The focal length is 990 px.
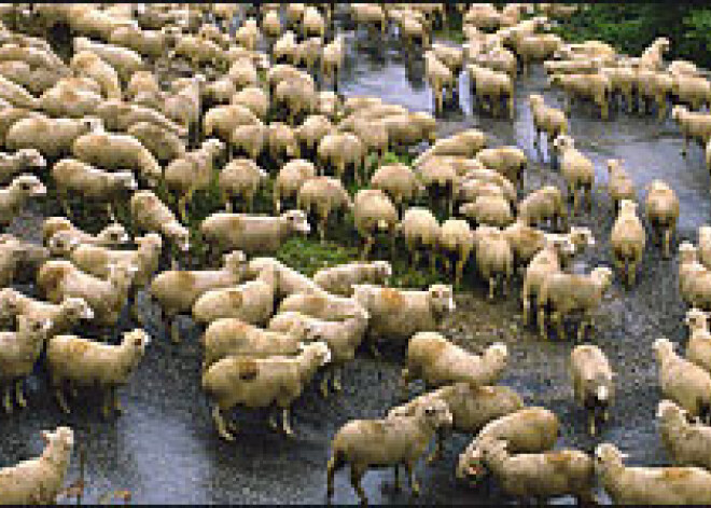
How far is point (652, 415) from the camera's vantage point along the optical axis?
1133 cm

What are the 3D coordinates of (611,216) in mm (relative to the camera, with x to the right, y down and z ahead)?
(4107, -605, 15859)

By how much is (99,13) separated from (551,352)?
472 inches

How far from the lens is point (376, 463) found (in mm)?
9609

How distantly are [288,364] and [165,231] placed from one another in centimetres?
347

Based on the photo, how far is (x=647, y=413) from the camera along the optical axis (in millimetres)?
11375

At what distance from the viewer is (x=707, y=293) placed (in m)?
12.8

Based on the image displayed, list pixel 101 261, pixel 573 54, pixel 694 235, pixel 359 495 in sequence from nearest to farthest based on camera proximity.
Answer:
pixel 359 495 → pixel 101 261 → pixel 694 235 → pixel 573 54

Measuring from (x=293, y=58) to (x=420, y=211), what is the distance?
811 cm

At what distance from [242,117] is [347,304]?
18.1 feet

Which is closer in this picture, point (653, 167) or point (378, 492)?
point (378, 492)

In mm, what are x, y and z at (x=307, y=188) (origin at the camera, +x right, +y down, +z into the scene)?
(-694, -952, 14312)

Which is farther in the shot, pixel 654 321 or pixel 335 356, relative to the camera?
pixel 654 321

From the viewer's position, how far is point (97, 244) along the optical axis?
1250 centimetres

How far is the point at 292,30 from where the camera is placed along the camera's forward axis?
2342 centimetres

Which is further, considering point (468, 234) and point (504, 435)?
point (468, 234)

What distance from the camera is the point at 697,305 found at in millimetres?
12852

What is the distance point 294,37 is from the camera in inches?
887

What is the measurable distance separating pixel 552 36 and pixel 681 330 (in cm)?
1101

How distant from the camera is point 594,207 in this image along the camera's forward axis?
16.1 meters

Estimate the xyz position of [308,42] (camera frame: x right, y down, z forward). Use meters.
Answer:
(-0.99, -4.46, 20.89)

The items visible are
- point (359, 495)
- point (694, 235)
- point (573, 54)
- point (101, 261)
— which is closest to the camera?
point (359, 495)

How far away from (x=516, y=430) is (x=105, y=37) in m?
13.0
